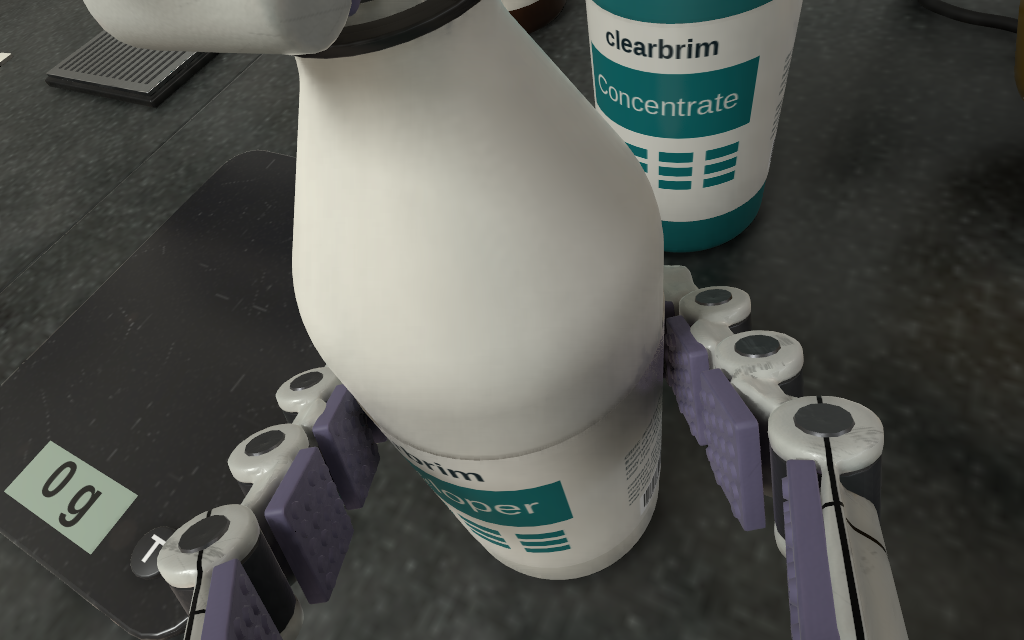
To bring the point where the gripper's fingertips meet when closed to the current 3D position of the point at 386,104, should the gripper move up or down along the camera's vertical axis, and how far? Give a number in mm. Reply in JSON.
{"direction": "up", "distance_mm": 38}

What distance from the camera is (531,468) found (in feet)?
0.384

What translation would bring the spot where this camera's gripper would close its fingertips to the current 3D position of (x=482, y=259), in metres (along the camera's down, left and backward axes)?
(-0.019, 0.005, 0.066)

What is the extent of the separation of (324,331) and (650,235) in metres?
0.057

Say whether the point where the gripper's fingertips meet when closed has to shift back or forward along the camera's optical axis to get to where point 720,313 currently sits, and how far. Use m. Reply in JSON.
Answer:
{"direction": "back", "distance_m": 0.025}

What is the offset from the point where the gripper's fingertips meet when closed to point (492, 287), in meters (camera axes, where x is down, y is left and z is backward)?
(-0.016, 0.004, 0.064)

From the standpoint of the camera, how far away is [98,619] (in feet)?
0.736

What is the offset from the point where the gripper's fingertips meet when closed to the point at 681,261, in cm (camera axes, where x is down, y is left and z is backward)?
(-3.7, -7.5, -11.9)

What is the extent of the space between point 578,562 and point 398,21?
158mm

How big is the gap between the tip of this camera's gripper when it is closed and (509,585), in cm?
9.6

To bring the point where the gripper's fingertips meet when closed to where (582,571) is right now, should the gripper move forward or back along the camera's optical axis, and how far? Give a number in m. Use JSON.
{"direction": "forward", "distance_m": 0.041}

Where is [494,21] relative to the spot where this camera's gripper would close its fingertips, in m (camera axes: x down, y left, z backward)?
(-0.049, 0.003, 0.072)

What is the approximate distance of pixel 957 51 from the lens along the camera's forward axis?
312mm

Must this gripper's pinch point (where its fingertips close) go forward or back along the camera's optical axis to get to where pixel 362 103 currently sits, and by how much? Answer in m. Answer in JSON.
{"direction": "back", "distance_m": 0.075}

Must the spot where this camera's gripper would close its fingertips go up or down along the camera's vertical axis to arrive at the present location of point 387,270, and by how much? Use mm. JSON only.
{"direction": "up", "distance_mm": 18}

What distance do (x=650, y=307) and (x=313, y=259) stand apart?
0.057 metres

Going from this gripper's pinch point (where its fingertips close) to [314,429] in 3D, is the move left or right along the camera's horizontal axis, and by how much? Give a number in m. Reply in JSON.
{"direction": "left", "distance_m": 0.041}

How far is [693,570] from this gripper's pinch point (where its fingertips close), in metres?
0.103

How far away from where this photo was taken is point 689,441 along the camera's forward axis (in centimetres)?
22.0

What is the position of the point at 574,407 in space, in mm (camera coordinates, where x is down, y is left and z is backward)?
(15, -11, -104)
